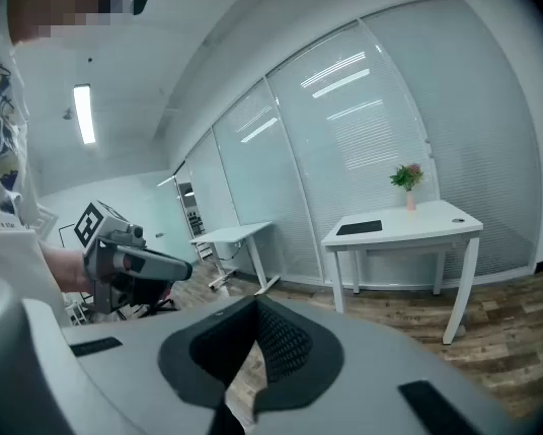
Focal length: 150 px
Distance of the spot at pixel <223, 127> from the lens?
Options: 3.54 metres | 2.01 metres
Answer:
2.01 metres
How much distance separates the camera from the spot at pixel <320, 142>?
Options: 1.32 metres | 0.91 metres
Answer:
1.32 metres
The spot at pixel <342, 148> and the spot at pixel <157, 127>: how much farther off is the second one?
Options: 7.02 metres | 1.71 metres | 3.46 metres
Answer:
1.71 metres
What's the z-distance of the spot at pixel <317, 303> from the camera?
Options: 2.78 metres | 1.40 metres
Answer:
1.40 metres
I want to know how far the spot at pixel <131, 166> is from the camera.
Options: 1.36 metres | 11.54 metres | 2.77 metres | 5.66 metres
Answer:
2.77 metres
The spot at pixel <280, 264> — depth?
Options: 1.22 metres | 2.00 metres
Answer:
2.00 metres
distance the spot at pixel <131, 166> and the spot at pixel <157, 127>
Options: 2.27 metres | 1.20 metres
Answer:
1.20 metres
